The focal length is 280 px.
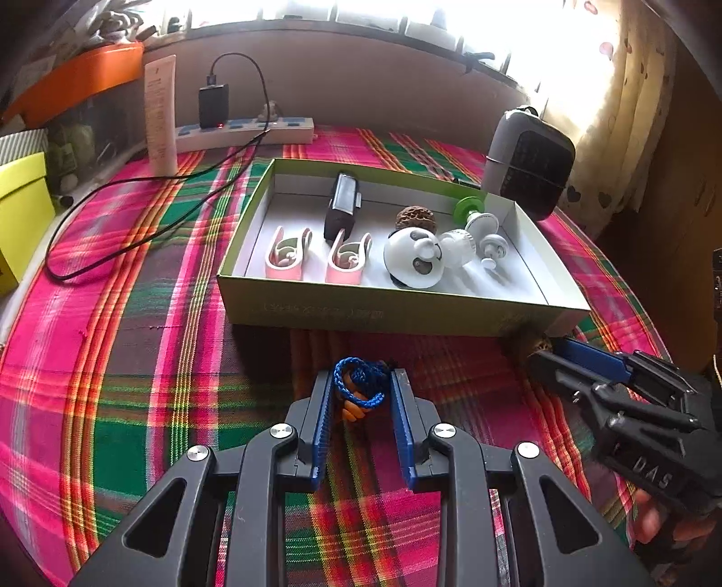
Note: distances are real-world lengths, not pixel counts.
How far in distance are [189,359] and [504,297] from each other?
0.691ft

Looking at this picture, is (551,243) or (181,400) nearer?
(181,400)

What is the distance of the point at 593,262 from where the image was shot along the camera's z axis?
0.292 meters

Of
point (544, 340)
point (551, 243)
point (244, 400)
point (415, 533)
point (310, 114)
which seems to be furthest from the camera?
point (310, 114)

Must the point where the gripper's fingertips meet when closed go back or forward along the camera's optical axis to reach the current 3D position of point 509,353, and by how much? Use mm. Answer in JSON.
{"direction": "forward", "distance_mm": 28}

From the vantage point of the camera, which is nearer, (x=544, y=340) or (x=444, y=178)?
(x=544, y=340)

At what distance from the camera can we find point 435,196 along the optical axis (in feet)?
0.779

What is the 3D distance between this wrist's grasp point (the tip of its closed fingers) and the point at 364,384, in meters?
0.022

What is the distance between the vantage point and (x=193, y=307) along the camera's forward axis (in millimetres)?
139

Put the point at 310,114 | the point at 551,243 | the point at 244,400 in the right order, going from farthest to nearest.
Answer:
the point at 310,114
the point at 551,243
the point at 244,400

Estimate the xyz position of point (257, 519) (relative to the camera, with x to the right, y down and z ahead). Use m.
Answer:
(-0.022, 0.046, 0.044)

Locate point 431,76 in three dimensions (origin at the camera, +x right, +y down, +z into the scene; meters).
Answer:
(0.145, -0.470, 0.412)

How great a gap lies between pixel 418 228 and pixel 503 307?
80 millimetres

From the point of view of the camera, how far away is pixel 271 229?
0.191 meters

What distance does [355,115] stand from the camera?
1.494 ft

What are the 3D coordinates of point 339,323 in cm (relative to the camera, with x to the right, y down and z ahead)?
(-1.1, 0.9, 14.0)

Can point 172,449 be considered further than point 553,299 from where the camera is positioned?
No

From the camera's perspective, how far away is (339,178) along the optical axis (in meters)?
0.203

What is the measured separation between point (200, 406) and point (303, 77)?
539 millimetres

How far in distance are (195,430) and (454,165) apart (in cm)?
46.3

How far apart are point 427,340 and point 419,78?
55.2cm

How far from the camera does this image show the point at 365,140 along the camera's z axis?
390mm

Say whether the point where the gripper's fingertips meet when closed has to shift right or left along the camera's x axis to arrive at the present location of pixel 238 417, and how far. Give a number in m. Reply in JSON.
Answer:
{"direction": "left", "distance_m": 0.054}

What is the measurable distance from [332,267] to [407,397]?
0.275ft

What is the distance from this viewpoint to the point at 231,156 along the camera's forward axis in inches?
10.76

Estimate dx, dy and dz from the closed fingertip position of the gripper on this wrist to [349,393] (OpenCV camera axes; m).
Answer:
(-0.004, -0.002, -0.028)

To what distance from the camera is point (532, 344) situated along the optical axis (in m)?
0.139
